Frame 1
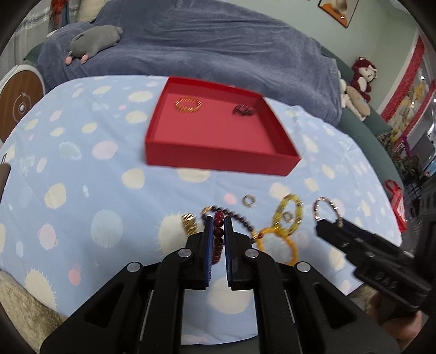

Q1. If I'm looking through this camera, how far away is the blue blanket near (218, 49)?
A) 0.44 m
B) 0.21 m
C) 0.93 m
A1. C)

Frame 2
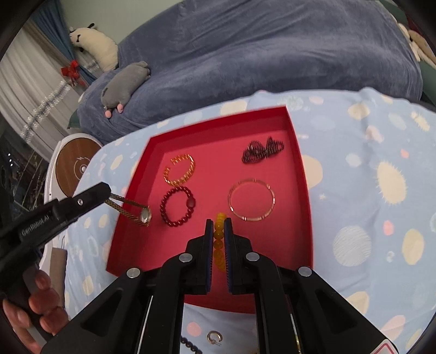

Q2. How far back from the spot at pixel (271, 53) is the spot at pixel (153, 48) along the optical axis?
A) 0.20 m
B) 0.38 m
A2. B)

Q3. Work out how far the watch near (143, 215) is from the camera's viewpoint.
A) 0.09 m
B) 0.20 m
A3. B)

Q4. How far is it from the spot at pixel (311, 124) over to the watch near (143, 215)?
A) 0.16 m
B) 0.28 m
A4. B)

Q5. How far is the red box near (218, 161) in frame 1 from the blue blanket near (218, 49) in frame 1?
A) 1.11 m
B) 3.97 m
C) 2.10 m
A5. A)

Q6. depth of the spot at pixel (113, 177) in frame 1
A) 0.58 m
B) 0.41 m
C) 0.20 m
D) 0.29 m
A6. C)

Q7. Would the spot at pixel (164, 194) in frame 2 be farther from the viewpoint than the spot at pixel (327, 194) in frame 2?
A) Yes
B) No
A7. A)

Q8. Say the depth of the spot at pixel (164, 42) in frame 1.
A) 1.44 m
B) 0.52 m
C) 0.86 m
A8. C)

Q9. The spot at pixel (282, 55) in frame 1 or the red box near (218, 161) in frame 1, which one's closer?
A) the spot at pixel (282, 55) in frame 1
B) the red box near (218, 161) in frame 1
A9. B)

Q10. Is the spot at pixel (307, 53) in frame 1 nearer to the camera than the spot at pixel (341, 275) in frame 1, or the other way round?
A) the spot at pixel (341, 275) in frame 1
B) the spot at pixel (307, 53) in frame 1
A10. A)

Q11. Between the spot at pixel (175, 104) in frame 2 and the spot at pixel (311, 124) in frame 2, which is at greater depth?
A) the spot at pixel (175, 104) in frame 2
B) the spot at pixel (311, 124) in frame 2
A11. A)

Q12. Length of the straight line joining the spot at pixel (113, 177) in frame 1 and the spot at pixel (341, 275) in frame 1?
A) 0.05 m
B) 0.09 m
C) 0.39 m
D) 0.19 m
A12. C)

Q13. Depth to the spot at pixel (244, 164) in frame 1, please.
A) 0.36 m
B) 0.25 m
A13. B)

